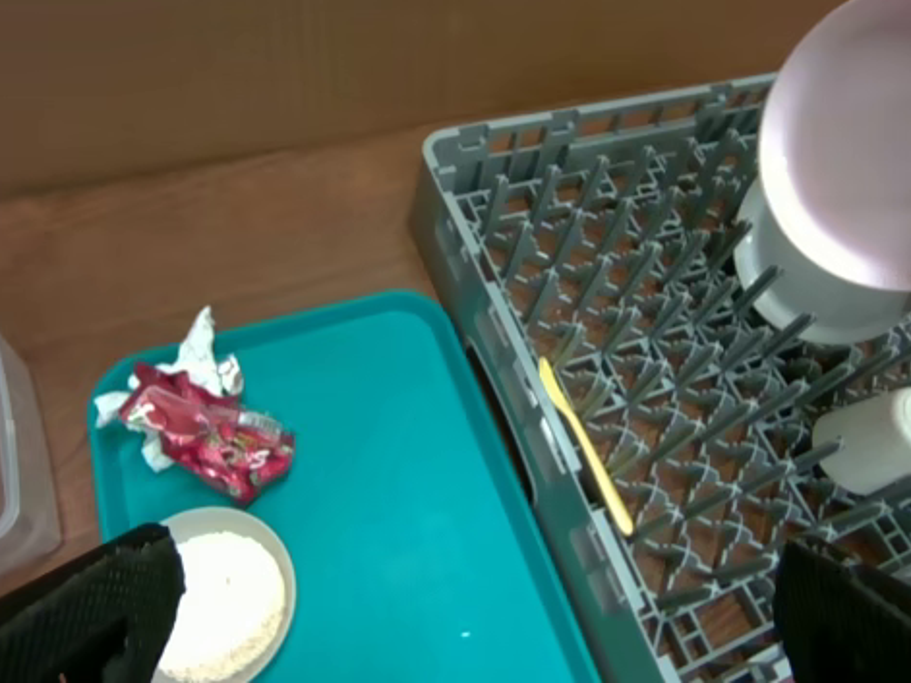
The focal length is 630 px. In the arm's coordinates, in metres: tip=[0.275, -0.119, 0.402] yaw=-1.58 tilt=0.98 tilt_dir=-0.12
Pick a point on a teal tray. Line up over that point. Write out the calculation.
Teal tray: pixel (432, 602)
Spot straight below the gripper: (379, 663)
Offset right in the image ≈ 0.036 m
Offset up in the image ≈ 0.041 m
Image right, in the arm's axes = (cos(yaw), sin(yaw)) = (cos(-1.58), sin(-1.58)) = (-0.009, -1.000)
Image up, in the arm's axes = (-sin(yaw), cos(yaw)) = (1.000, -0.009)
Move = offset right · image right + offset up · image up = 0.036 · (-0.009, -1.000) + 0.041 · (1.000, -0.009) = (0.041, -0.036) m
Goal = tip + move = (0.275, -0.119) + (0.041, -0.036) = (0.316, -0.155) m
Distance to move = √(0.041² + (-0.036)²) = 0.055 m
Lined up already (within 0.02 m)? 0.055 ≥ 0.02, so no
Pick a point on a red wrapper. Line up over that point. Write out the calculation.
Red wrapper: pixel (227, 442)
Spot straight below the gripper: (379, 663)
Offset right in the image ≈ -0.122 m
Offset up in the image ≈ 0.138 m
Image right, in the arm's axes = (cos(yaw), sin(yaw)) = (cos(-1.58), sin(-1.58)) = (-0.009, -1.000)
Image up, in the arm's axes = (-sin(yaw), cos(yaw)) = (1.000, -0.009)
Move = offset right · image right + offset up · image up = -0.122 · (-0.009, -1.000) + 0.138 · (1.000, -0.009) = (0.139, 0.121) m
Goal = tip + move = (0.275, -0.119) + (0.139, 0.121) = (0.414, 0.002) m
Distance to move = √(0.139² + 0.121²) = 0.184 m
Lined up already (within 0.02 m)? 0.184 ≥ 0.02, so no
